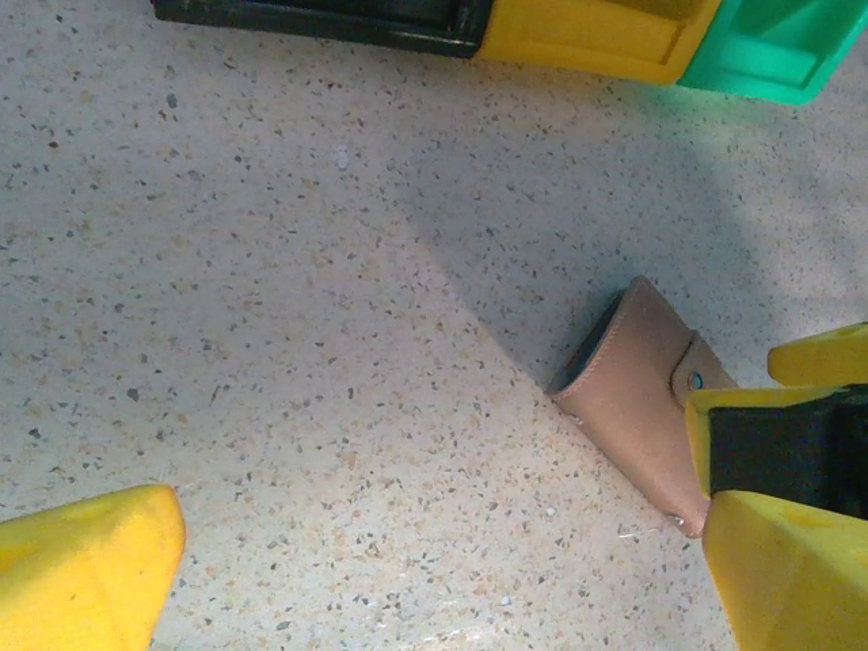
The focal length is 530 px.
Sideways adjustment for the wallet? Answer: right by 83 mm
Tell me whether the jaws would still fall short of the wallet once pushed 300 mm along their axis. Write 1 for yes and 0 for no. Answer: 0
